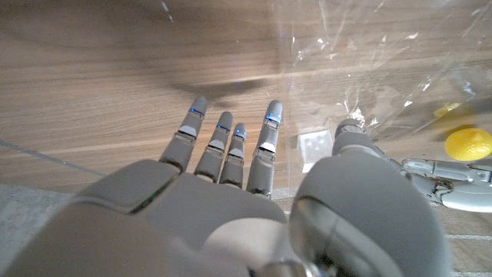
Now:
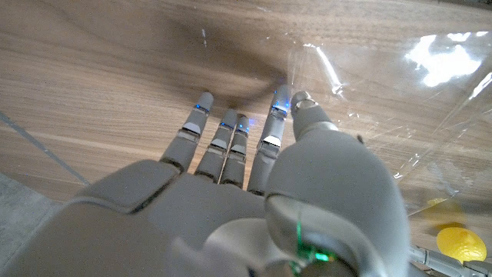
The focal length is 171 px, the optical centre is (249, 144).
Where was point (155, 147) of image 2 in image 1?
[159, 135]
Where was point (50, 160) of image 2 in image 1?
[72, 169]
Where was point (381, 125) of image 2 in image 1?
[383, 52]
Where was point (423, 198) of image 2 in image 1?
[432, 110]
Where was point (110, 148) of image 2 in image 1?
[119, 146]
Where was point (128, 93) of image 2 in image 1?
[113, 94]
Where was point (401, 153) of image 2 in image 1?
[407, 75]
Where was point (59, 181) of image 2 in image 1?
[89, 183]
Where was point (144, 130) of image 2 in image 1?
[143, 123]
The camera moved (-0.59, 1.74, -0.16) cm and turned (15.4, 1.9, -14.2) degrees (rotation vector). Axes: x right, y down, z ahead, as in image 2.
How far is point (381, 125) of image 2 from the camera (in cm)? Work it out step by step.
Same point in image 1: (383, 52)
Lens distortion: small, but non-square pixels can throw off triangulation
Estimated depth ≈ 18.2 cm
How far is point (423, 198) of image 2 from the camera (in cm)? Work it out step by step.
Same point in image 1: (432, 110)
Lens distortion: small
Without the rotation = (432, 110) rotated by (-15.4, -1.9, 14.2) degrees = (420, 201)
Parallax in x = 420 − 423 = -3 px, too small to triangulate
Estimated depth ≈ 28.2 cm
